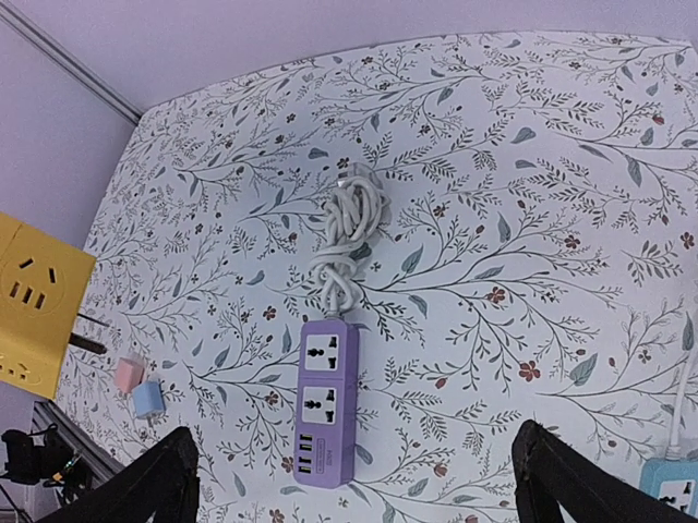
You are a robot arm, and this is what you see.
[request] In a re-render with exponential distance fog, which would show weaker contrast, the yellow cube seen at (45, 272) or the purple power strip?
[reply] the purple power strip
[request] In a mirror-image copy of this photo, is the yellow cube seen at (45, 272) to the right or left of the purple power strip?
[reply] right
[request] Scanning the picture right to left like Arabic text, which would you reach first, the purple power strip or the yellow cube seen at (45, 272)?
[reply] the purple power strip
